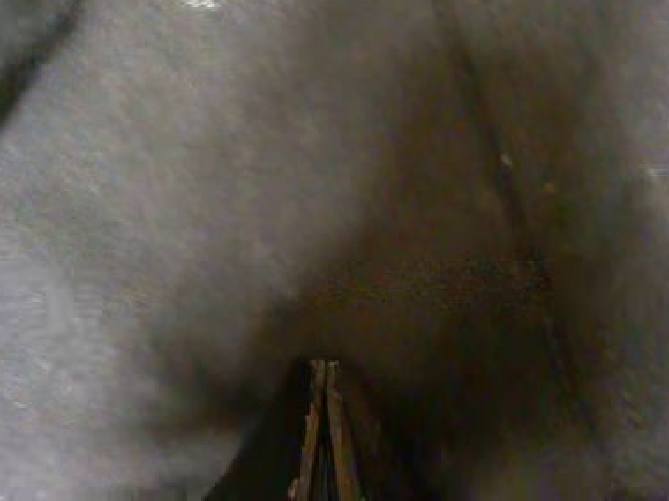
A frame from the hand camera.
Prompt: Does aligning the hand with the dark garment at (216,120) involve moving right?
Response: Nope.

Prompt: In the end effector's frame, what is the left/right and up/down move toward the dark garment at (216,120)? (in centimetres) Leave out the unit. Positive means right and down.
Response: -1.7, -4.1

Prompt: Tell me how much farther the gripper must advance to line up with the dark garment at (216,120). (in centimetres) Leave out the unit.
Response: 1.6

